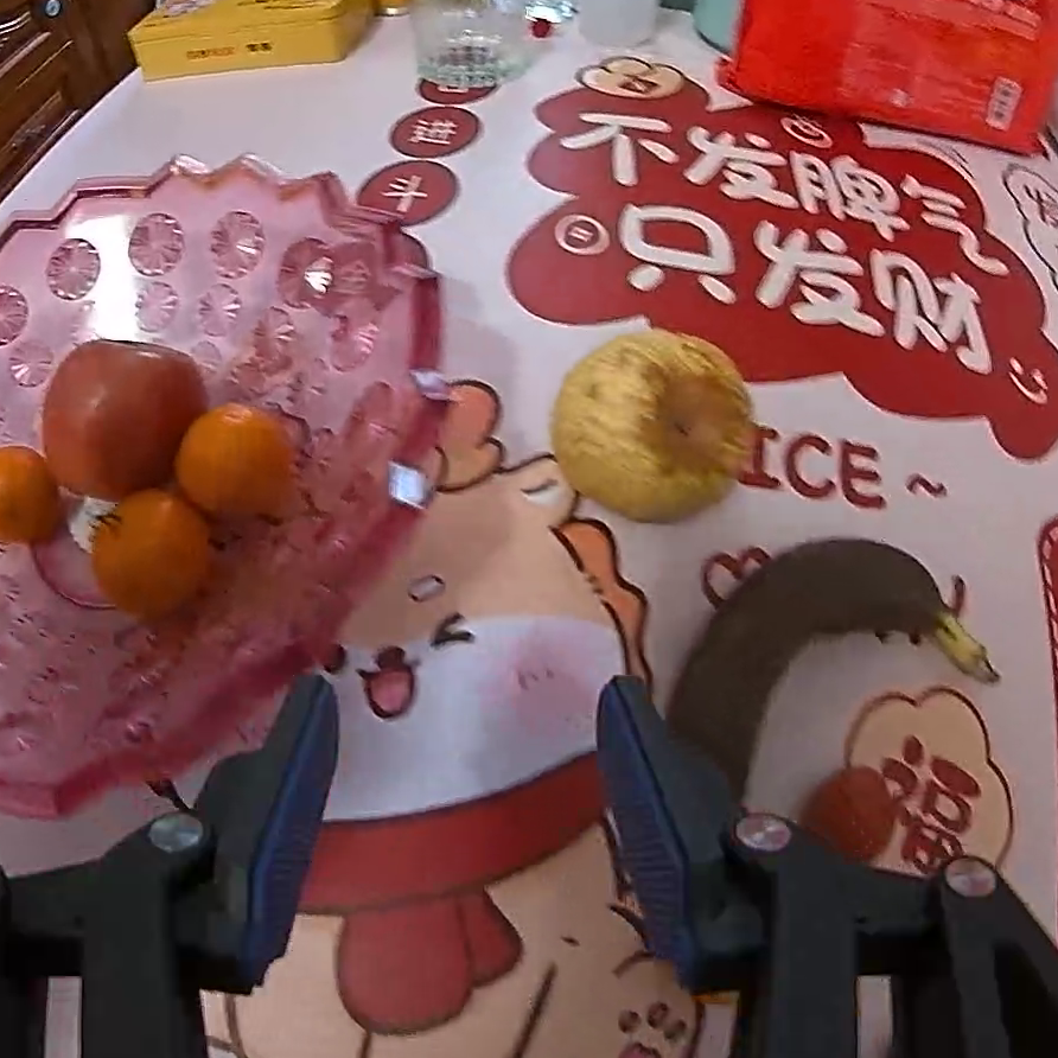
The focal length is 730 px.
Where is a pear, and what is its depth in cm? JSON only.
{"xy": [651, 425], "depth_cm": 22.4}
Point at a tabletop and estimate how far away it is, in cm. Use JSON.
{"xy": [958, 578], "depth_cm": 24.6}
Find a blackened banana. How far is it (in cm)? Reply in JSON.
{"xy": [791, 638], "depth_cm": 21.4}
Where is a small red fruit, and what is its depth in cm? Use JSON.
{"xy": [851, 810], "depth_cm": 18.5}
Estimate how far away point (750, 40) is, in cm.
38.6
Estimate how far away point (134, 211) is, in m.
0.293
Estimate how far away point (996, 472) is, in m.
0.270
